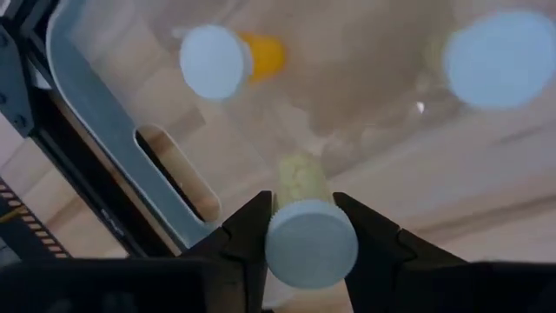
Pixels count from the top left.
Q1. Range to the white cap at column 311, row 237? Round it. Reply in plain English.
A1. The z-distance from the camera to the white cap at column 311, row 237 is 7 cm.

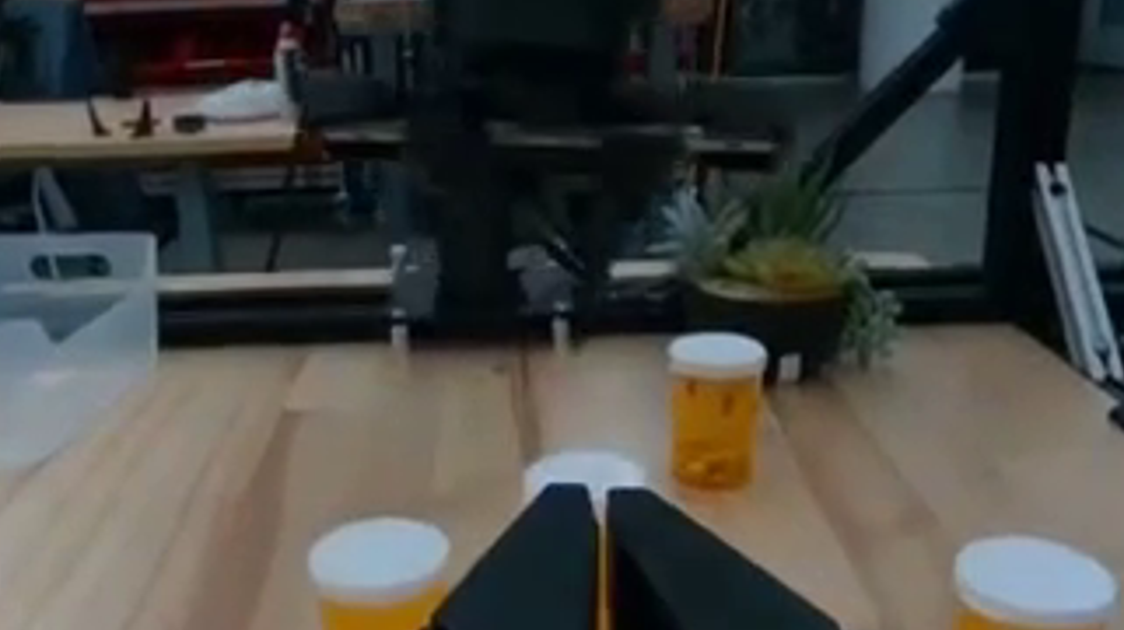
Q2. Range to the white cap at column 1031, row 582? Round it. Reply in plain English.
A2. The z-distance from the camera to the white cap at column 1031, row 582 is 34 cm.

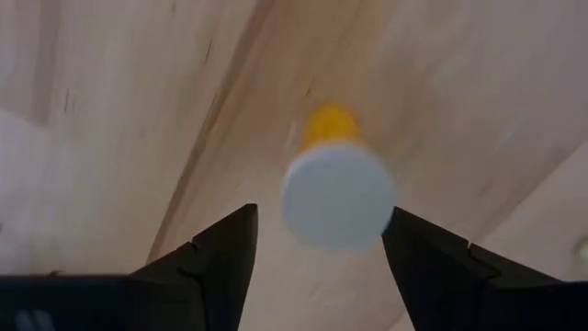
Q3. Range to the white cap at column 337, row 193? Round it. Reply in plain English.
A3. The z-distance from the camera to the white cap at column 337, row 193 is 8 cm.

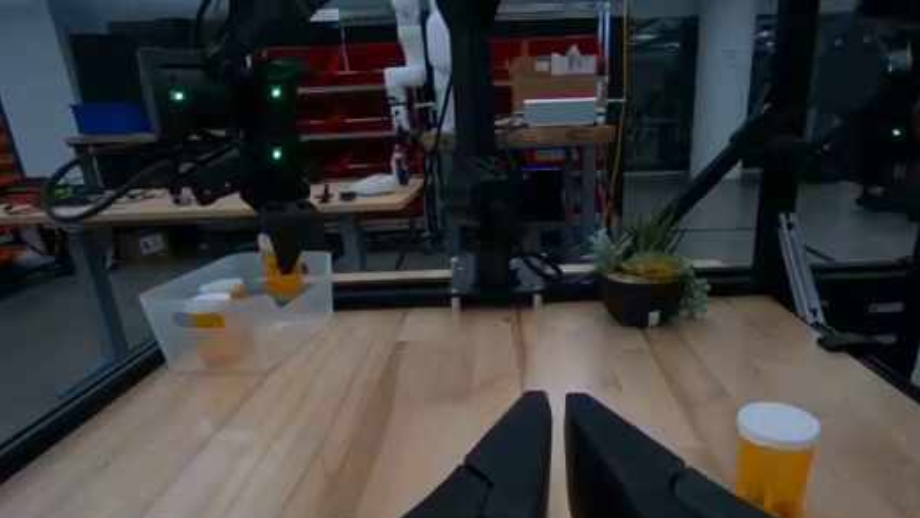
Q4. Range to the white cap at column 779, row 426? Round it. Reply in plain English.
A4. The z-distance from the camera to the white cap at column 779, row 426 is 34 cm.

